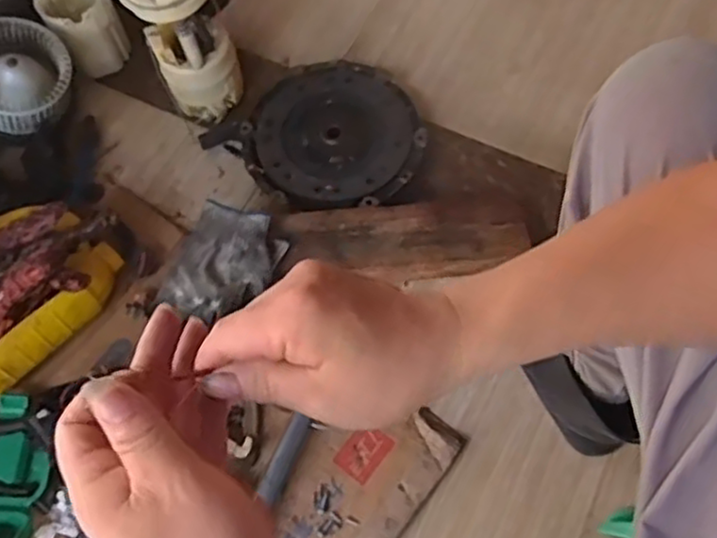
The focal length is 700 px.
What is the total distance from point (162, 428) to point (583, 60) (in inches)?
35.39

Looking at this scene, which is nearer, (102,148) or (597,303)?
(597,303)

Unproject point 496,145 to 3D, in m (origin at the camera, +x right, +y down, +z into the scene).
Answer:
(0.199, -0.177, 1.008)

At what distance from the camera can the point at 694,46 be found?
1.408 feet

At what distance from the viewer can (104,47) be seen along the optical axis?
1.035 meters

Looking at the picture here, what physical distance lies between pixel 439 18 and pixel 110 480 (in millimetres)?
913

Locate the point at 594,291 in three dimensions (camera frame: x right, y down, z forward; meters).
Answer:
(0.112, 0.010, 0.333)

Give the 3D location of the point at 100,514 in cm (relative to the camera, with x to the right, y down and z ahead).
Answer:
(-10.8, 10.3, 29.1)

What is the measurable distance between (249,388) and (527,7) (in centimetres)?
91.0

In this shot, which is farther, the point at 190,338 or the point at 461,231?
the point at 461,231

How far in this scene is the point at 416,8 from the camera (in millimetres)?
1051

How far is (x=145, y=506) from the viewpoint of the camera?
0.284 meters

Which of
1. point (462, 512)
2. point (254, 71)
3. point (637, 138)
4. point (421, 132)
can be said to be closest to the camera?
point (637, 138)

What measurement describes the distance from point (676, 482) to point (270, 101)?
2.429 ft

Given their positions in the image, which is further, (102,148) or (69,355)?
(102,148)

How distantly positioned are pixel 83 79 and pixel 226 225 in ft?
1.382

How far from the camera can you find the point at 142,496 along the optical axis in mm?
287

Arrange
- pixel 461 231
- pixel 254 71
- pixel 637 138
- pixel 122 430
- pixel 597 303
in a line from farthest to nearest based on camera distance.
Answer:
pixel 254 71 → pixel 461 231 → pixel 637 138 → pixel 597 303 → pixel 122 430

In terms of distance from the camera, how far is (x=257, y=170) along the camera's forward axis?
96.3cm

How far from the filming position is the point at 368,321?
0.312 metres

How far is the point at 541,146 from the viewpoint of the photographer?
0.998m

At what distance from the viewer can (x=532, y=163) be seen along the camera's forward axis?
991 mm

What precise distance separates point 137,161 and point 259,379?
0.783 meters
